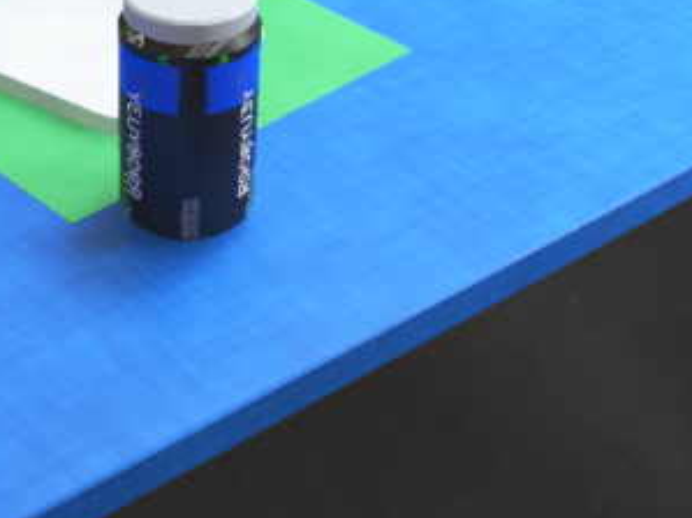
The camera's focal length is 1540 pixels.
Operator: How far away from the viewer does the jar at (188,98) sit? Use a full sentence.
Robot: The depth of the jar at (188,98) is 83.5 cm.
Operator: farther from camera: point (200,204) than point (413,371)? True or false?
Robot: False
Operator: Distance of point (227,82) from the lens? Use a full sentence.
Robot: The image puts point (227,82) at a depth of 83.8 cm.
Operator: Length of the straight line joining the jar at (188,98) and point (450,100)? Use a full sentence.
Robot: Measured point to point, the jar at (188,98) and point (450,100) are 26.3 cm apart.
Operator: Are the camera and point (450,100) separated by more than 56 cm? True or false?
Robot: True
Operator: Which sits closer to the camera, point (595,220) or point (443,491), in this frame? Use a full sentence.
Robot: Weighing point (595,220) against point (443,491) for camera distance, the nearer is point (595,220).
Operator: depth from camera for point (267,112)
Use a full sentence.
Robot: The range from the camera to point (267,112) is 101.9 cm.
Operator: Measure point (267,112) to point (595,220), straight line. Use a full sentence.
Robot: Going straight from point (267,112) to point (595,220) covers 22.1 cm.
